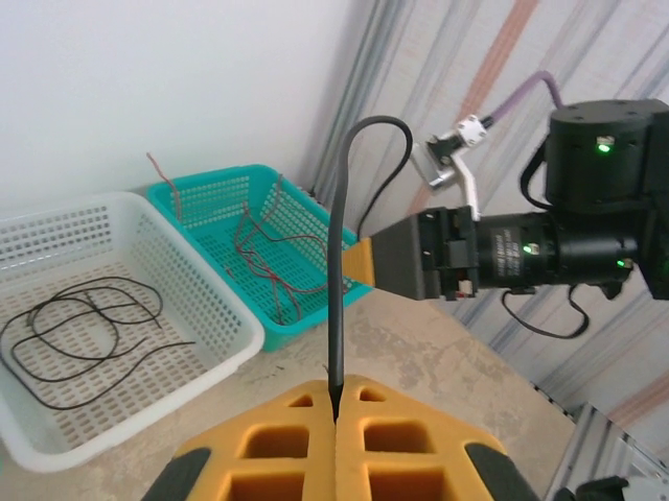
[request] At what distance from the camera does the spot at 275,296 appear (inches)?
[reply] 27.2 in.
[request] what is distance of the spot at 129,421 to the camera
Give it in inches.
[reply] 14.8 in.
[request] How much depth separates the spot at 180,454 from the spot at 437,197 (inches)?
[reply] 30.3 in.
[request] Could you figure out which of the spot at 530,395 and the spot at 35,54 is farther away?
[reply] The spot at 530,395.
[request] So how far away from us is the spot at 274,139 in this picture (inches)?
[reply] 35.8 in.
